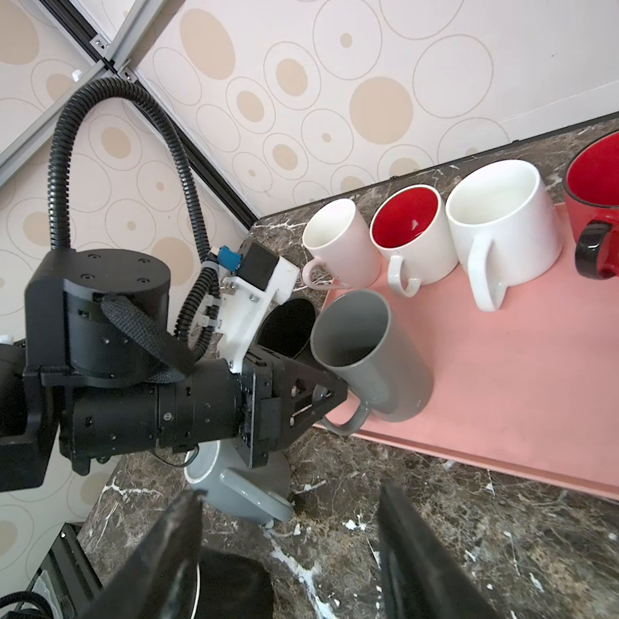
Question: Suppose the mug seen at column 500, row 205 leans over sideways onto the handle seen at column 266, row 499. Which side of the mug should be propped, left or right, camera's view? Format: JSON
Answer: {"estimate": "left"}

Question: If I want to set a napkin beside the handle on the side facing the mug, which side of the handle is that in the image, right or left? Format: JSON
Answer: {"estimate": "right"}

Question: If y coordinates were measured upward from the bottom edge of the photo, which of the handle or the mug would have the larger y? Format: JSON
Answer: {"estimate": "the mug"}

